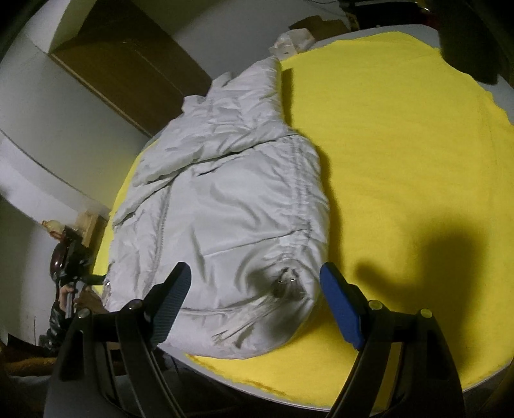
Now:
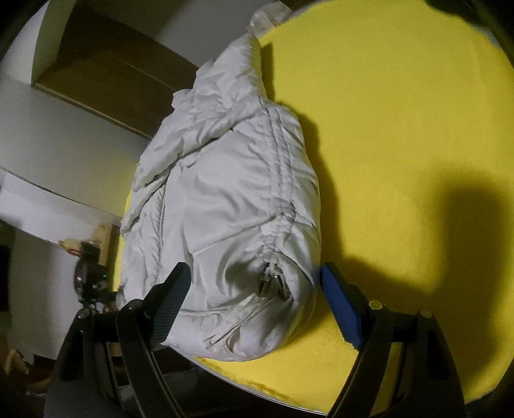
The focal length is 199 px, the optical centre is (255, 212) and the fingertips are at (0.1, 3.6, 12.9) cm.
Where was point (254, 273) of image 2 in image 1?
[274, 276]
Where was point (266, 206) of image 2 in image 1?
[286, 221]
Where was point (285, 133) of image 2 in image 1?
[306, 162]
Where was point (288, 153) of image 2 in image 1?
[308, 180]
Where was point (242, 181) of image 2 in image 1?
[263, 197]
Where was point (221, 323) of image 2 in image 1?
[228, 321]
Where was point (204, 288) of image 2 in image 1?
[216, 288]
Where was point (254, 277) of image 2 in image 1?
[273, 279]
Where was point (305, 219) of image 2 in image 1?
[318, 237]
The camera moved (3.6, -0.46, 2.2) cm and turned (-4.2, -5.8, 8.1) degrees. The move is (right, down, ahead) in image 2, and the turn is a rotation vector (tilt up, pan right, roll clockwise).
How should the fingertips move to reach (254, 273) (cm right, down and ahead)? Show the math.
In image 1: (274, 276)
Lens distortion: small
Corrected for the turn = (274, 276) rotated by (4.2, 5.8, -8.1) degrees = (302, 257)
Parallax in x = 302 − 254 = 48 px
Pixels from centre = 302 − 255 = 47 px
Depth = (focal length × move right − pixels from centre × move ahead) / parallax = (199 × 3.6 − 47 × 2.2) / 48 = (716.4 − 103.4) / 48 = 613 / 48 = 12.8 cm
Right of the camera ≈ -0.1 cm
Down from the camera ≈ 4.1 cm
From the fingertips = (right, down, depth) − fingertips = (-0.1, 4.1, 12.8) − (0.1, 3.6, 12.9) = (-0.2, 0.5, -0.1) cm
Between the fingers? yes
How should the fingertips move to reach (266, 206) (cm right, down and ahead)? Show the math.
In image 1: (286, 221)
Lens distortion: small
Corrected for the turn = (286, 221) rotated by (4.2, 5.8, -8.1) degrees = (307, 200)
Parallax in x = 307 − 266 = 41 px
Pixels from centre = 307 − 255 = 52 px
Depth = (focal length × move right − pixels from centre × move ahead) / parallax = (199 × 3.6 − 52 × 2.2) / 41 = (716.4 − 114.4) / 41 = 602 / 41 = 14.7 cm
Right of the camera = (x − centre x) × depth / focal length = (266 − 255) × 14.7 / 199 = 0.8 cm
Down from the camera = (y − centre y) × depth / focal length = (206 − 212) × 14.7 / 199 = -0.4 cm
From the fingertips = (right, down, depth) − fingertips = (0.8, -0.4, 14.7) − (0.1, 3.6, 12.9) = (0.7, -4.0, 1.8) cm
Between the fingers? no
